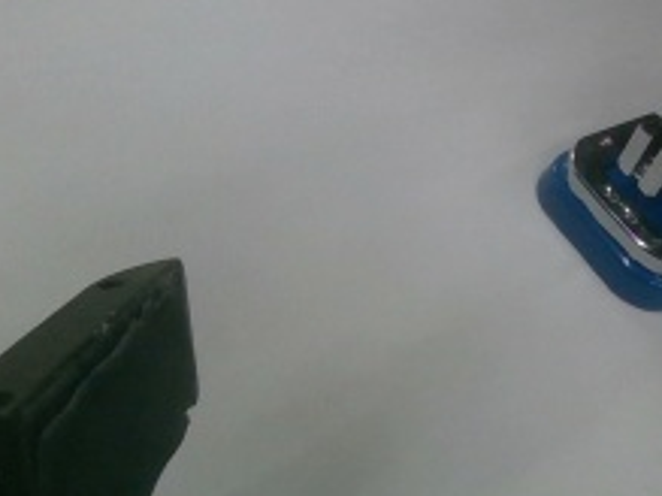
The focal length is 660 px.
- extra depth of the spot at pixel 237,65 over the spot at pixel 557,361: 60 mm
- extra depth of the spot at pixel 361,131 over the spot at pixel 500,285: 33 mm
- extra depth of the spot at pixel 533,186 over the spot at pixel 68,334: 127 mm
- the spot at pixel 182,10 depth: 241 mm
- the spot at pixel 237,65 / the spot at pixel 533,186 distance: 107 mm
